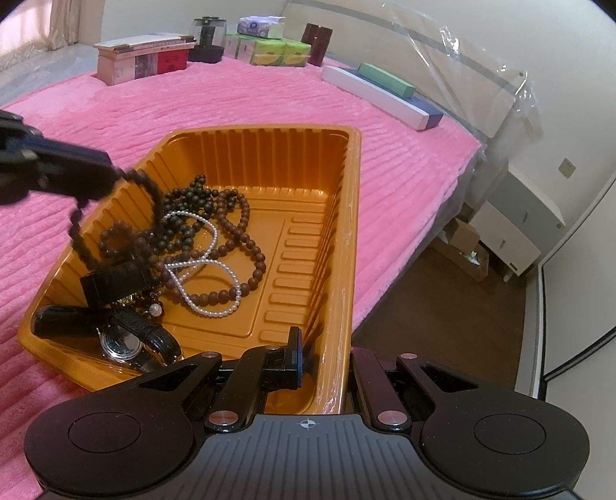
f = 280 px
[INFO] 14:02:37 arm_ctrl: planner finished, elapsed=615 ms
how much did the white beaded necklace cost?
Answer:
Can't tell from the photo.
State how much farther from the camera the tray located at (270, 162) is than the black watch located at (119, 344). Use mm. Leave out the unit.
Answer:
124
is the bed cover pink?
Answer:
Yes, it's pink.
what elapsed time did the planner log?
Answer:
615 ms
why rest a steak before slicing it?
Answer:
So it keeps more of its juices.
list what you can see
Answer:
Orange bin, bead strings, watches, pink bedspread, tissue packs, boxes, black gripper, white cabinet.
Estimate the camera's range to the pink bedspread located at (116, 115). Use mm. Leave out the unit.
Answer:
360
